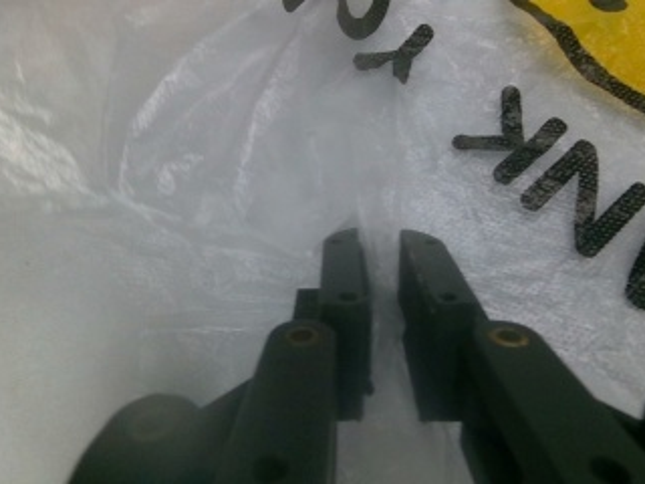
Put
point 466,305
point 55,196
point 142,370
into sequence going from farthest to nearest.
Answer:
point 55,196 → point 142,370 → point 466,305

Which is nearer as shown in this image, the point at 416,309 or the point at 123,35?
the point at 416,309

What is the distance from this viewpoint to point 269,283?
114 mm

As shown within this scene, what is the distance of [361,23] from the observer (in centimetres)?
13.3

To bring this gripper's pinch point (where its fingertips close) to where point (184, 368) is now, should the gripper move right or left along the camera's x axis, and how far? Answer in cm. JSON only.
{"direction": "left", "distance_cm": 4.8}

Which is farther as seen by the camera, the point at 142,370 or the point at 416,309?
the point at 142,370

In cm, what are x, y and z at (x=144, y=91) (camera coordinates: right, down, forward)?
(-5.8, -4.9, 14.5)

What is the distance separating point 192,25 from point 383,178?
0.287ft

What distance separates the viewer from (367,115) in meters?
0.121

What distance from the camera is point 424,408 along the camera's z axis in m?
0.079

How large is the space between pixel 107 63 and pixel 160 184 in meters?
0.054

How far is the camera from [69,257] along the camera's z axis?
0.130 metres

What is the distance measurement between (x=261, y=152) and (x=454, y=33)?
0.219 ft

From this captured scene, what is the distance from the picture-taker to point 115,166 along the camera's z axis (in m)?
0.141

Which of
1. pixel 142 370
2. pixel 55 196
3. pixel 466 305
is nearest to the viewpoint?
pixel 466 305

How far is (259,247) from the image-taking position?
12.0cm

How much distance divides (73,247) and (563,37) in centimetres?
16.1

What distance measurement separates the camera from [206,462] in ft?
0.183

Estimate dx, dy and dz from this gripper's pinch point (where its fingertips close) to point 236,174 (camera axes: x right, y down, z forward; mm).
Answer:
(-39, -26, 17)

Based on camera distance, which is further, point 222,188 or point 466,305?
point 222,188

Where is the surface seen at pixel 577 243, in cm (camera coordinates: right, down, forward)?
(5.7, 0.0, 9.5)

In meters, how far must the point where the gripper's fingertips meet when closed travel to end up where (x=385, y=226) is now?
0.011

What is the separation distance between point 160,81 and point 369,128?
0.073m

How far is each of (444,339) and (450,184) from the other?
0.048 m

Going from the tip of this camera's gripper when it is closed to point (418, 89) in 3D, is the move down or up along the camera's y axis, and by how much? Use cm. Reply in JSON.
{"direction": "up", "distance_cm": 4.9}

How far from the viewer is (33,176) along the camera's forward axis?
14.5 cm

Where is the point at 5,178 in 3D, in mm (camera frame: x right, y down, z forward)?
(-103, -21, 145)
